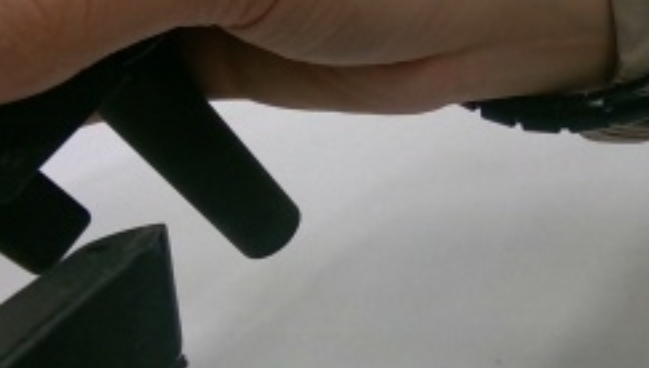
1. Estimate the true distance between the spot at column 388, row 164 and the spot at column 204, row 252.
Roughly 13.3 cm.
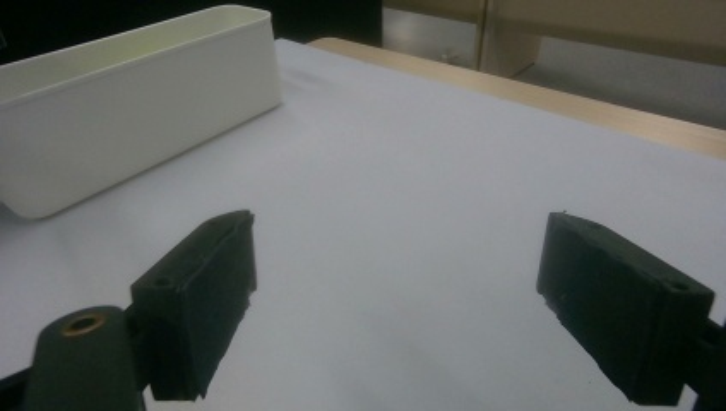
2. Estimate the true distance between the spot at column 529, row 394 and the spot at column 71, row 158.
Roughly 35.8 cm.
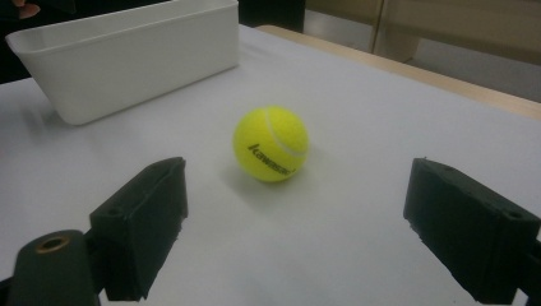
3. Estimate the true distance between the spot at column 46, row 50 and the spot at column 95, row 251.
Roughly 31.4 cm.
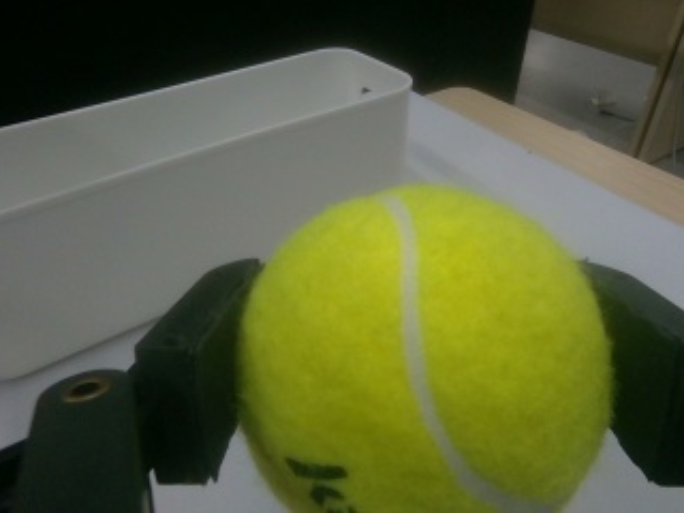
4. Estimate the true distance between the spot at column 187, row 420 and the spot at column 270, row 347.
Roughly 1.5 cm.
